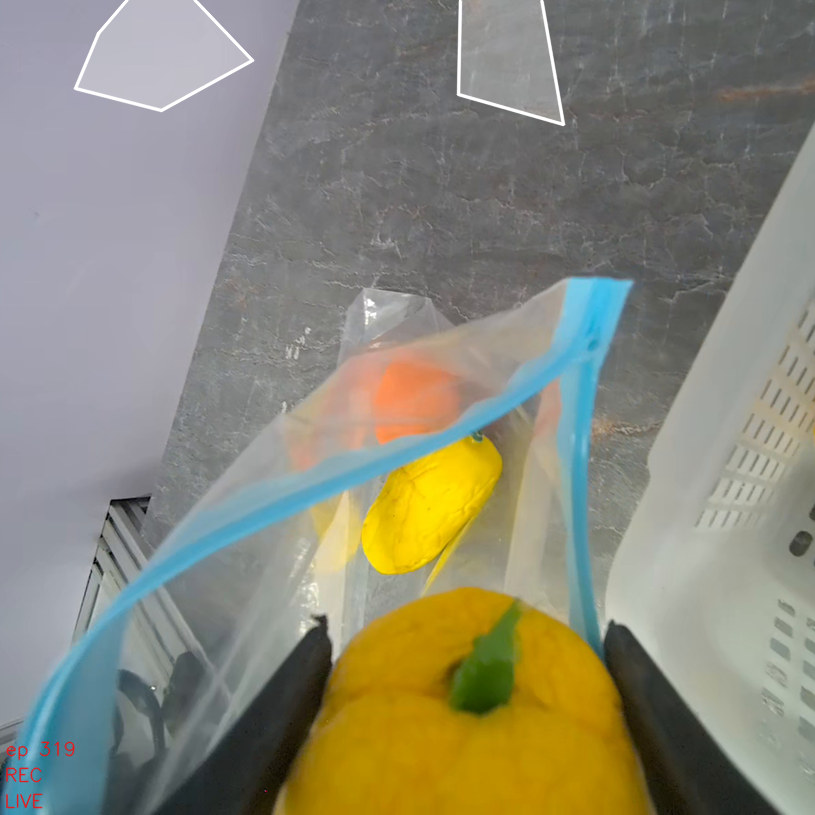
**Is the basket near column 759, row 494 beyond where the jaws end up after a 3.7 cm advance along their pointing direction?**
yes

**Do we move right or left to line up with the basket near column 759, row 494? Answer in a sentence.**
Compared with the jaws, the basket near column 759, row 494 is off to the right.

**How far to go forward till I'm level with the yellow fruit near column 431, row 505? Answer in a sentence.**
Only counting the approach direction, the yellow fruit near column 431, row 505 is forward of the fingertip plane by 12.1 cm.

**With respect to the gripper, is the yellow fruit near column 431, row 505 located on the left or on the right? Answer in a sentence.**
The side of the gripper that the yellow fruit near column 431, row 505 is on is the left.

